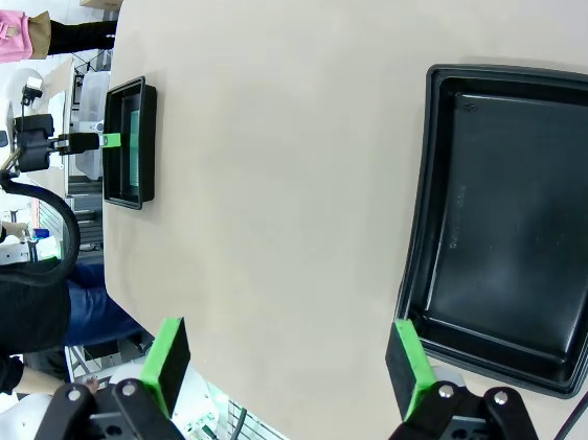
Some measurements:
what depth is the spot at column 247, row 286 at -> I'd estimate 39.5cm.
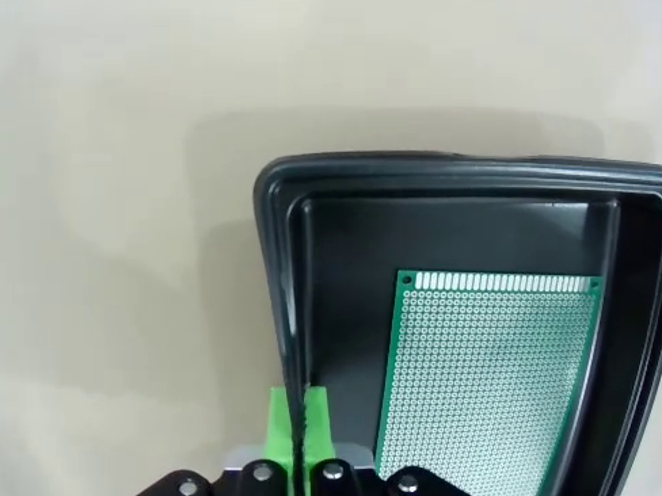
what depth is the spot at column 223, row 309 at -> I'd estimate 15.6cm.
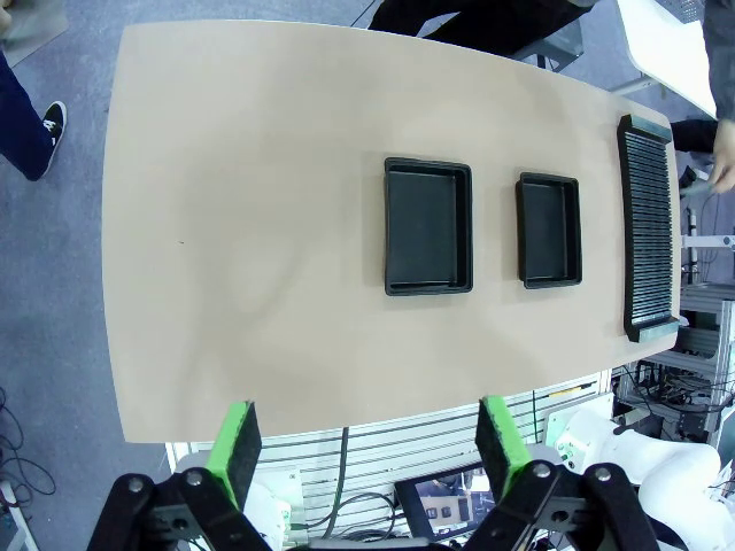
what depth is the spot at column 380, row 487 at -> I'd estimate 76.6cm.
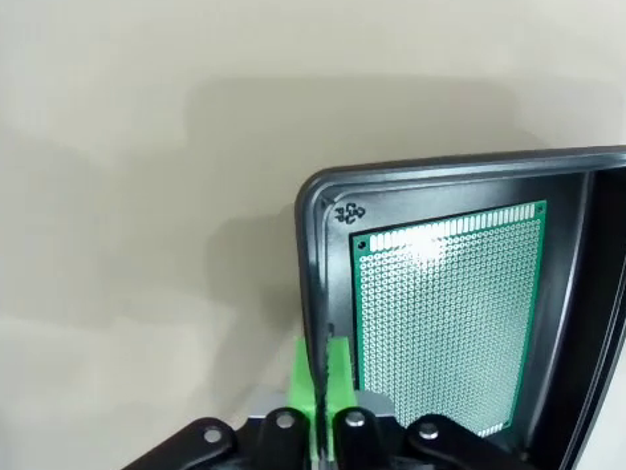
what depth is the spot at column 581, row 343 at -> I'd estimate 17.3cm.
